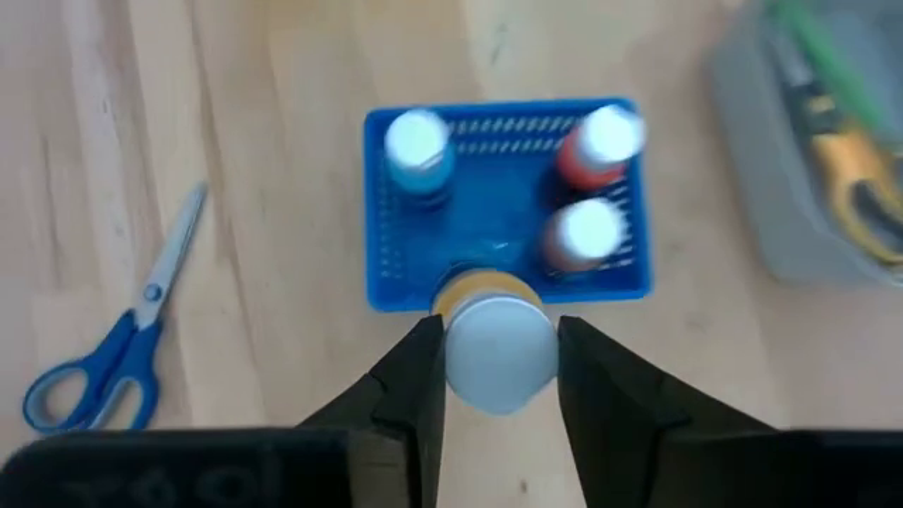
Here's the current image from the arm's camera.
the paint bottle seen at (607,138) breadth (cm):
3.1
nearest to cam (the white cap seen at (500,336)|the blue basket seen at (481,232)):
white cap
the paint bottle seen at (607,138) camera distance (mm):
206
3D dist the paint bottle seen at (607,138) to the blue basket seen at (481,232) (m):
0.116
